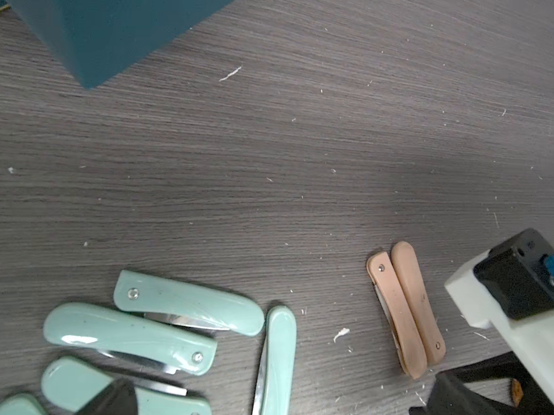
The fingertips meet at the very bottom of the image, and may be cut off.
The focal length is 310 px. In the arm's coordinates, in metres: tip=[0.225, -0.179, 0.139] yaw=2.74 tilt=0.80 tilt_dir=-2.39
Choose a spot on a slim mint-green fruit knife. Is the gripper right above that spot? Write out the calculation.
Slim mint-green fruit knife: pixel (178, 303)
Going straight down, the gripper lands at: (206, 348)
Offset right in the image ≈ -0.019 m
Offset up in the image ≈ 0.027 m
Image right, in the arm's axes = (cos(yaw), sin(yaw)) = (cos(2.74), sin(2.74)) = (-0.920, 0.391)
Image up, in the arm's axes = (-sin(yaw), cos(yaw)) = (-0.391, -0.920)
Move = offset right × image right + offset up × image up = -0.019 × (-0.920, 0.391) + 0.027 × (-0.391, -0.920) = (0.007, -0.032) m
Target = tip + move = (0.225, -0.179) + (0.007, -0.032) = (0.232, -0.211) m
Distance to move = √(0.007² + (-0.032)²) = 0.033 m
Lined up (within 0.02 m)? 0.033 ≥ 0.02, so no
